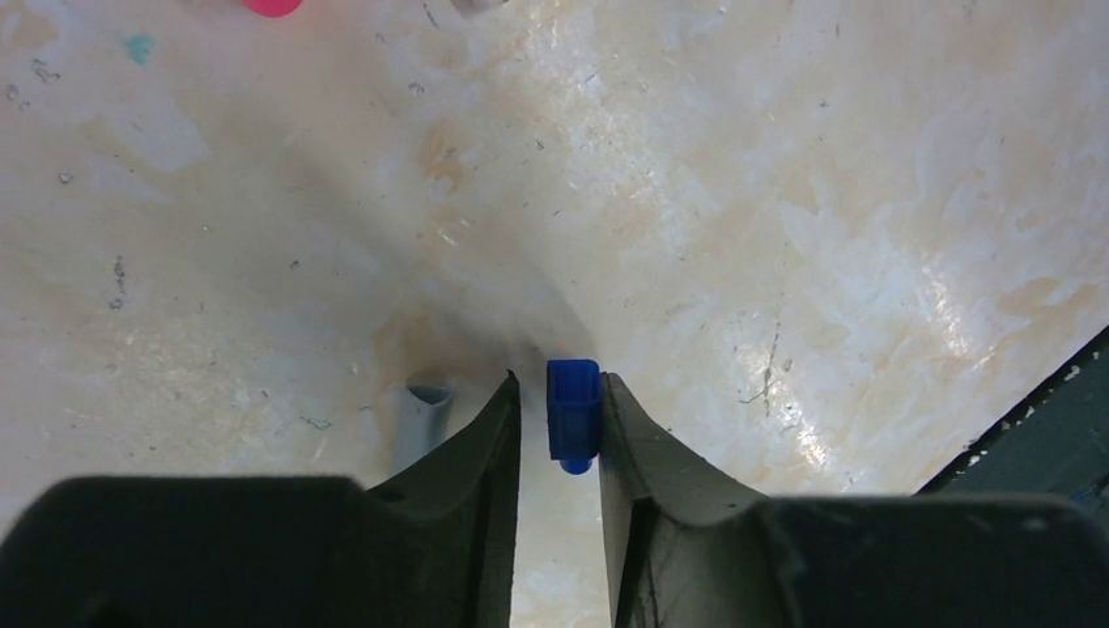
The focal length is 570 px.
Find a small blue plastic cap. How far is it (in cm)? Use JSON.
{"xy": [573, 412], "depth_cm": 13.2}
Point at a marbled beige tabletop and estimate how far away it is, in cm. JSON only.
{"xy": [785, 196], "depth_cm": 16.1}
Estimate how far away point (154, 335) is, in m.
0.123
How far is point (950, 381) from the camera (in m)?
0.206
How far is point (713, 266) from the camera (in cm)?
16.0
